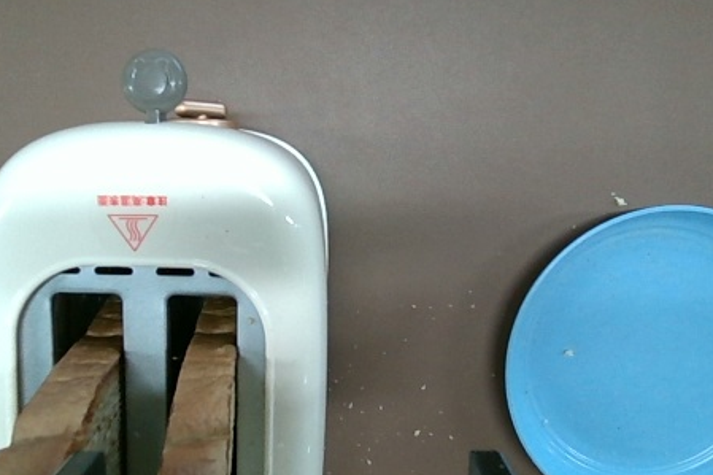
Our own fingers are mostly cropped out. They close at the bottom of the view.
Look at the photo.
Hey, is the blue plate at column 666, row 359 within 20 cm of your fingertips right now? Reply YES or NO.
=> NO.
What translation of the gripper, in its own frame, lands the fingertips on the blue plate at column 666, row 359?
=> Right: 22.5 cm, then down: 3.9 cm, then forward: 22.3 cm.
